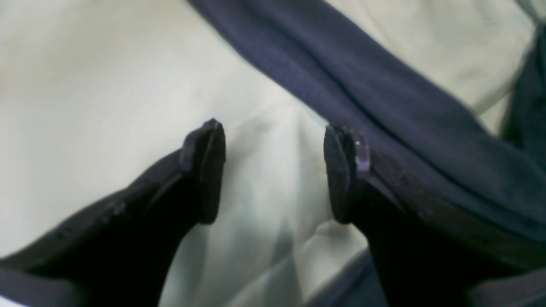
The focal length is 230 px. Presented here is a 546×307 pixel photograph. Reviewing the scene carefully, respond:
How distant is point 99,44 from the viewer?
18.7 cm

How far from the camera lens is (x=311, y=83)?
0.19m

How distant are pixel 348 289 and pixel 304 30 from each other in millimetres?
207

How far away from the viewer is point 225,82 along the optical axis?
0.19m

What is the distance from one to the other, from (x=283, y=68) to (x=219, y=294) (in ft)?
0.56

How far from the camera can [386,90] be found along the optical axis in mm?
190

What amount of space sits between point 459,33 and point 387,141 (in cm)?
15.7

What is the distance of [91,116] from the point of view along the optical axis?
168 mm

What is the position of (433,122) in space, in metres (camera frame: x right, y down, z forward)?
(0.124, -0.027, 0.184)

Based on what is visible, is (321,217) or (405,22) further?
(405,22)

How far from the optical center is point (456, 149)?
0.18 metres

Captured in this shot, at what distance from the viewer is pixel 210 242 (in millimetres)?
152

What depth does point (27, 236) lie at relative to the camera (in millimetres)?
138

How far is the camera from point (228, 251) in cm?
15.1

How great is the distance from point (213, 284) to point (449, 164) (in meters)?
0.19

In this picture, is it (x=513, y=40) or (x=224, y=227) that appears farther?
(x=513, y=40)

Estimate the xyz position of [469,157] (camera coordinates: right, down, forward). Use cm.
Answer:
(14.9, 0.1, 17.9)

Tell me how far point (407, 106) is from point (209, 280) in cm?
19.3

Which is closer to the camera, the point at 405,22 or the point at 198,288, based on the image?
the point at 198,288

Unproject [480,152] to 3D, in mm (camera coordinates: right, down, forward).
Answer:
(160, -2, 182)

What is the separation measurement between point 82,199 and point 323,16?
241 millimetres
